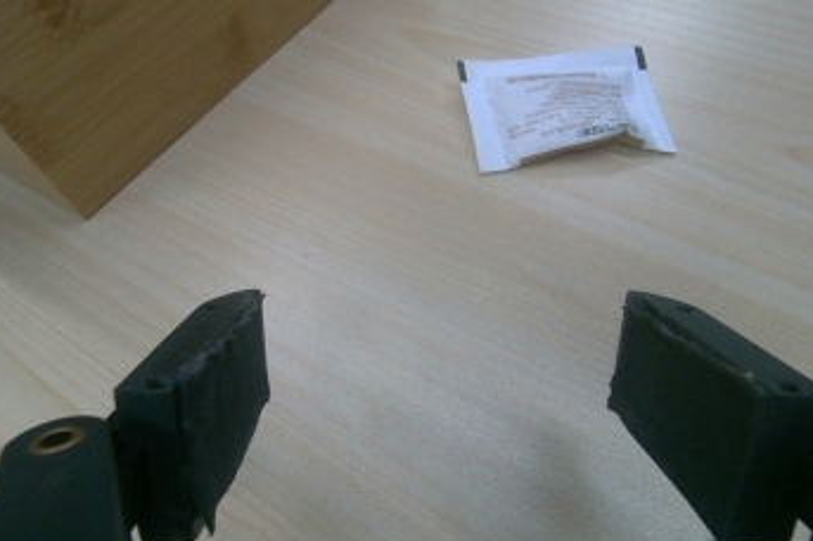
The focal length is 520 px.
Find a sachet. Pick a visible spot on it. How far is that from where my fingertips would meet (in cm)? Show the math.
Where the fingertips would meet: at (433, 315), depth ≈ 11.2 cm
Sachet: at (560, 107), depth ≈ 17.2 cm
Ahead = object depth - fingertip depth = 17.2 - 11.2 = 6.0 cm
Right of the fingertips ≈ 4.7 cm
Down from the fingertips ≈ -6.6 cm
Distance = √(ahead² + right² + down²) = √(6.0² + 4.7² + (-6.6)²) = 10.1 cm
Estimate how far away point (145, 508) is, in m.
0.067
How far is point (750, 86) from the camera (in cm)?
18.6
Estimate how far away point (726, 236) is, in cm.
15.4
